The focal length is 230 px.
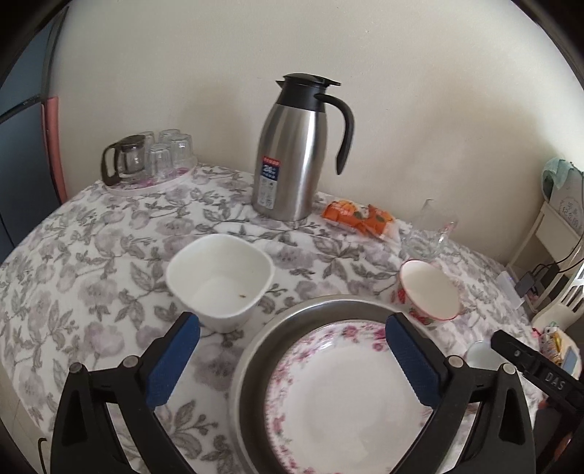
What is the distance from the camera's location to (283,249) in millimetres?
352

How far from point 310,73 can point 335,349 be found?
548 millimetres

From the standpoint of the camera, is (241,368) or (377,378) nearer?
(241,368)

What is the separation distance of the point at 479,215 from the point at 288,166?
1.905 feet

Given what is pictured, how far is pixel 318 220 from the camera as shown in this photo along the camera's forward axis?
0.451 meters

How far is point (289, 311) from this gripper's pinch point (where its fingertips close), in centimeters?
8.2

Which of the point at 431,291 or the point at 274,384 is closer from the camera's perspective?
the point at 274,384

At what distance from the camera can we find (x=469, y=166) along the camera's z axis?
424 mm

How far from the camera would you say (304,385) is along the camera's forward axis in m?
0.179

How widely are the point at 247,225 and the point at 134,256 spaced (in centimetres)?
19.9

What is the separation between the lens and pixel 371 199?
22.09 inches

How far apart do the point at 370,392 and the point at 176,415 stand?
0.198 metres

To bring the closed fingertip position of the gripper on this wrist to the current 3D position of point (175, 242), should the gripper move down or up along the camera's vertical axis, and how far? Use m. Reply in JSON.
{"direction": "up", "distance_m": 0.048}

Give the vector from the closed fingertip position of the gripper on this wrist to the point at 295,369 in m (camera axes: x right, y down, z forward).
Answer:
(0.004, 0.072, 0.052)

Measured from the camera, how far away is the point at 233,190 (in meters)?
0.483

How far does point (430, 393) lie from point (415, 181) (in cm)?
56.8

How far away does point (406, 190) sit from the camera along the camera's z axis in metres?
0.521

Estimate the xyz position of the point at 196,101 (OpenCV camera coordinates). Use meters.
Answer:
(-0.265, -0.417, 0.483)

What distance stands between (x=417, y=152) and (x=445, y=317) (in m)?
0.411

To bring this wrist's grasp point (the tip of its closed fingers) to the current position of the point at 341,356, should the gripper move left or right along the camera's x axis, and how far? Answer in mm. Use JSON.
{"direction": "right", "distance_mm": 52}

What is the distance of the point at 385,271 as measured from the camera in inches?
14.52

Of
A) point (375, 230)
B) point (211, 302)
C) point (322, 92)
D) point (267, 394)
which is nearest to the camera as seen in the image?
point (267, 394)

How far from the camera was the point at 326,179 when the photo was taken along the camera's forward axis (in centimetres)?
55.8

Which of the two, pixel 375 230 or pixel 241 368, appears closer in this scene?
pixel 241 368

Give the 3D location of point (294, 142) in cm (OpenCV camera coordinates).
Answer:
(0.5, -18.0, 34.0)

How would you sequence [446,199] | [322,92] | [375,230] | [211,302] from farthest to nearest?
[446,199], [375,230], [322,92], [211,302]

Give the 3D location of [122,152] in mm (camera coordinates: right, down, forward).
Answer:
(-406, -237, 386)
